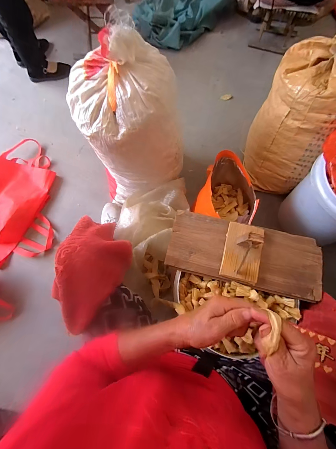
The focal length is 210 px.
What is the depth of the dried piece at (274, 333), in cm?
27.6
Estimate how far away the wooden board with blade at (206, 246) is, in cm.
50.5
